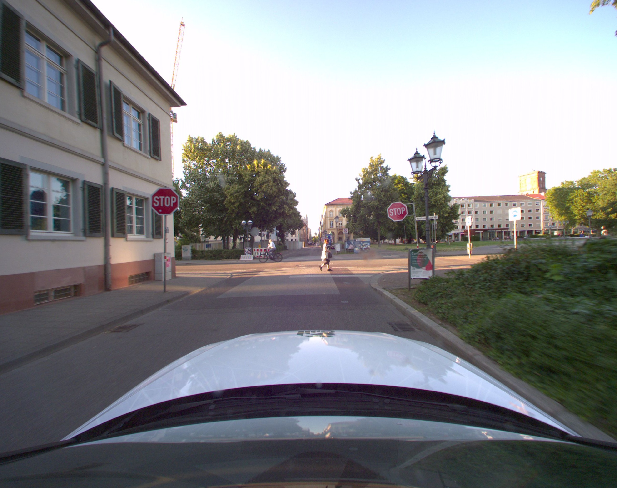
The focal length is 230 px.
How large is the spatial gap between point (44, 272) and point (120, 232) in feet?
8.08

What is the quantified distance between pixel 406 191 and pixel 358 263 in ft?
114

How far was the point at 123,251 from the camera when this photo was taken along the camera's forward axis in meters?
8.09

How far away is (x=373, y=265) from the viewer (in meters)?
14.2

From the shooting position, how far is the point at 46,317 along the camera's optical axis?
189 inches

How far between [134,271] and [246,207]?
17.1m

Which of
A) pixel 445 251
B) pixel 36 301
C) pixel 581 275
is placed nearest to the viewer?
pixel 581 275

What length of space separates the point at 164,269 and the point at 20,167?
529 cm

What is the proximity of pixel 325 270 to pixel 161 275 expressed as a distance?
739 cm

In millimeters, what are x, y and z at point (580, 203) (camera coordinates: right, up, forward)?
(85262, 12197, 73421)

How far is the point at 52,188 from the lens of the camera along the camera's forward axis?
6074mm

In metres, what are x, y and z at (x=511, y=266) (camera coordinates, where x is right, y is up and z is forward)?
(3.87, -0.46, 4.49)

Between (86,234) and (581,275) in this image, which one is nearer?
(581,275)

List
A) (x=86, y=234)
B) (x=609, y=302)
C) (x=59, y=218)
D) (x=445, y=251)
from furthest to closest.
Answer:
(x=445, y=251) → (x=86, y=234) → (x=59, y=218) → (x=609, y=302)

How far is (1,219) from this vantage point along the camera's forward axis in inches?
194

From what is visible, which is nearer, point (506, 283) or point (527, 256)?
point (506, 283)

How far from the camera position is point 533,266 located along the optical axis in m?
4.18

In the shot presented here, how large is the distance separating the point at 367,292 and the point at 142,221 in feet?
30.4

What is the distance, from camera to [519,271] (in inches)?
176

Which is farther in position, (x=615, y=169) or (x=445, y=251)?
(x=615, y=169)

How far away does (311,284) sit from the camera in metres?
8.30

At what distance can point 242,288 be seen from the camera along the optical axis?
824cm

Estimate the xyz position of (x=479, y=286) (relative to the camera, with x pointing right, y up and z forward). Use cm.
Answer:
(339, -89, 471)
